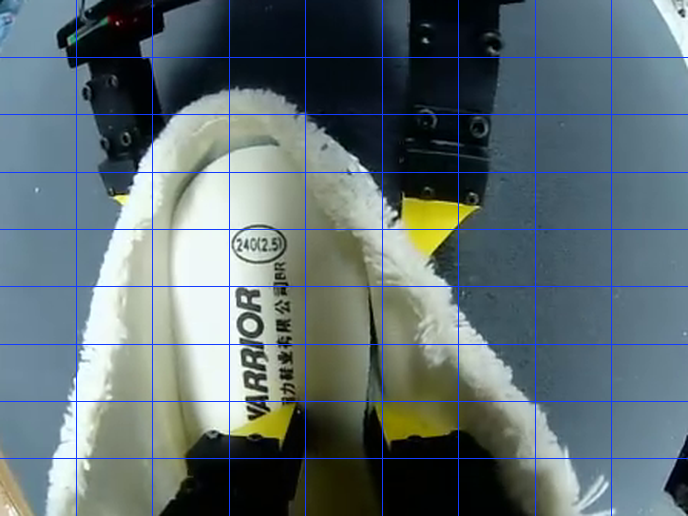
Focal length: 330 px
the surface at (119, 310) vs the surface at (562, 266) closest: surface at (119, 310)
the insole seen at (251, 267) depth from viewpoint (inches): 3.8
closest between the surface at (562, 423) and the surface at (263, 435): surface at (263, 435)
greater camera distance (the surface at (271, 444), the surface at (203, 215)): surface at (203, 215)
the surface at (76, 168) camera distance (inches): 5.2
